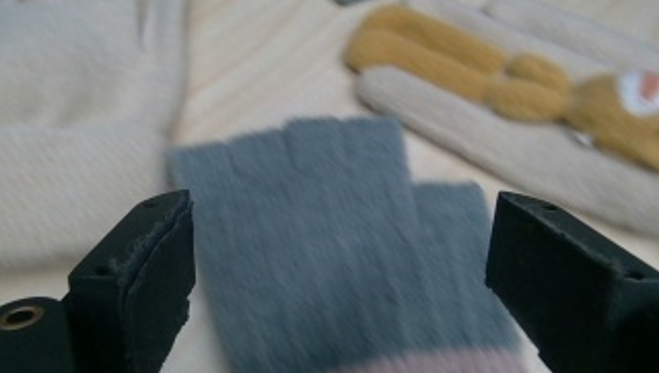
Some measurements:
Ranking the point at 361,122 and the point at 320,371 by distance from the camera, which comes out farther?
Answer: the point at 361,122
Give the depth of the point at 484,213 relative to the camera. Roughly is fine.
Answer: 17 centimeters
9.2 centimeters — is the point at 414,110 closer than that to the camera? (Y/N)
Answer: N
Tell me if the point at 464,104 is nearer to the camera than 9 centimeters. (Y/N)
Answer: N
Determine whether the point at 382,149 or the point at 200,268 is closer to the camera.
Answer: the point at 200,268
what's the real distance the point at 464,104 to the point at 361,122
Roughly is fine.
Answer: 5 centimeters
